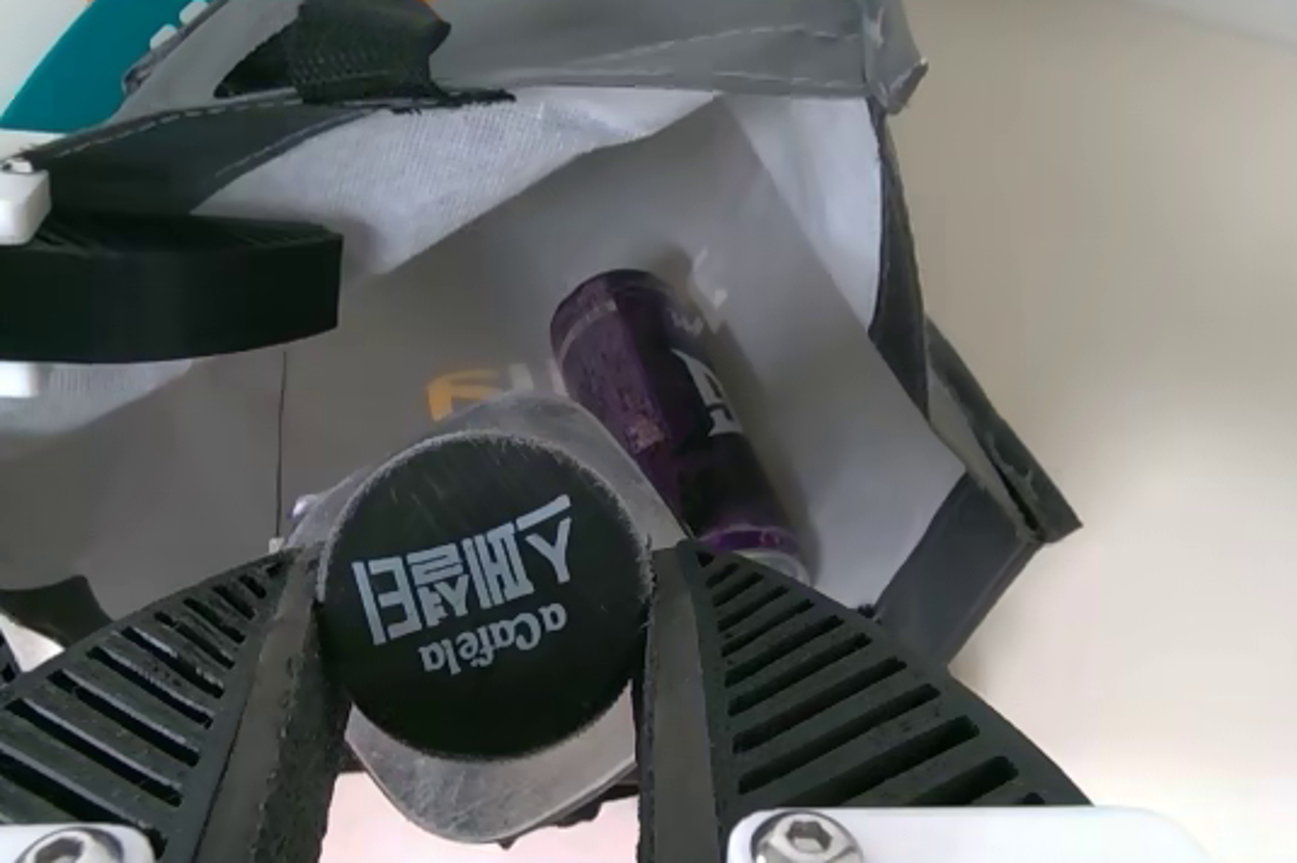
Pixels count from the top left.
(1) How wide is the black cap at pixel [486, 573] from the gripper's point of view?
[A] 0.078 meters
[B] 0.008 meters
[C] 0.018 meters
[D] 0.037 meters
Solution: D
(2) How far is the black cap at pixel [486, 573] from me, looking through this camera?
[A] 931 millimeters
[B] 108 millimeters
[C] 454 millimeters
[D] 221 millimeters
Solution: B
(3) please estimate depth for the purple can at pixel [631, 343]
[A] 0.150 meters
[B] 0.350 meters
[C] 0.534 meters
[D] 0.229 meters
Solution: B
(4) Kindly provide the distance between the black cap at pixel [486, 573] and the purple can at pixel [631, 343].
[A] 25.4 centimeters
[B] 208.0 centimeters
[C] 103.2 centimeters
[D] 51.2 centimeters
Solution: A
